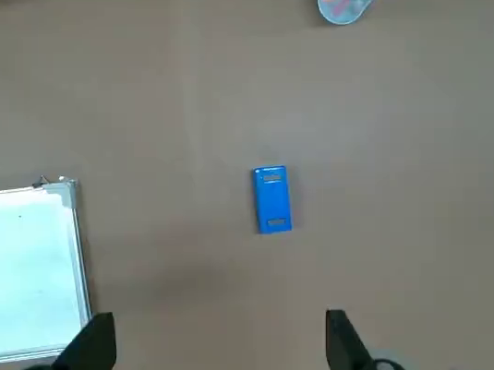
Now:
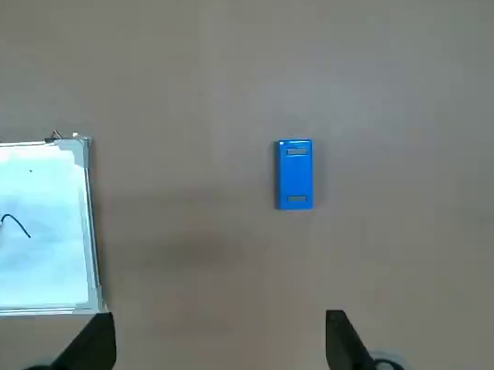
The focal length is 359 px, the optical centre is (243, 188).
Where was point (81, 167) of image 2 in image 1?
[69, 208]
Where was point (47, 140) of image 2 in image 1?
[35, 185]
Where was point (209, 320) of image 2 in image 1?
[202, 349]
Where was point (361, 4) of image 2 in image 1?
[318, 41]
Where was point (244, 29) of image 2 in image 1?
[214, 70]
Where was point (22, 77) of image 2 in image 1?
[8, 128]
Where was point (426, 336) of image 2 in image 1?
[412, 343]
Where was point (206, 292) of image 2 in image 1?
[197, 320]
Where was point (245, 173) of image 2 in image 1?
[226, 202]
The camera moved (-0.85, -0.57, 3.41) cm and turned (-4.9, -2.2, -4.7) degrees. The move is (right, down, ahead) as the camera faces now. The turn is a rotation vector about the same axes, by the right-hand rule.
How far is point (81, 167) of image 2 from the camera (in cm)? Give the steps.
Same point in image 1: (69, 208)
Lens distortion: small
Without the rotation = (69, 208) rotated by (4.9, 2.2, 4.7) degrees = (86, 164)
Parallax in x = 86 - 81 = 5 px, too small to triangulate
Depth: about 57.6 cm
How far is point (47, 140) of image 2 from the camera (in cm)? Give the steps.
Same point in image 1: (35, 185)
Lens distortion: small
Without the rotation = (35, 185) rotated by (4.9, 2.2, 4.7) degrees = (54, 138)
Parallax in x = 54 - 47 = 7 px, too small to triangulate
Depth: about 57.5 cm
